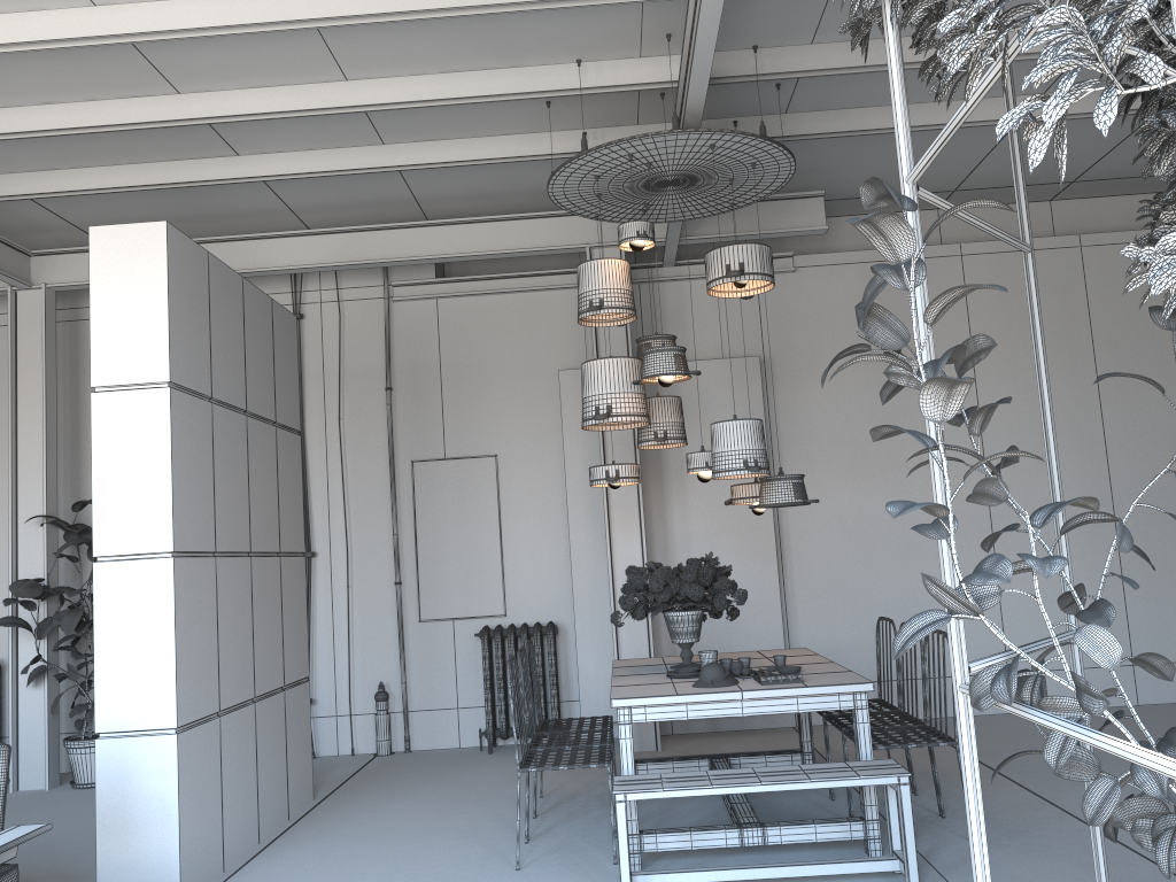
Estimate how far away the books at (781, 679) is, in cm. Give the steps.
Edge pixels: (752, 676), (803, 681)
True span ≈ 25.1 cm
Span in pixels = √((803 - 752)² + (681 - 676)²) = 51 px
Focal length ≈ 1020 px
Distance from the camera = focal length × true span / span in pixels = 1020 × 25.1 / 51 = 502.0 cm
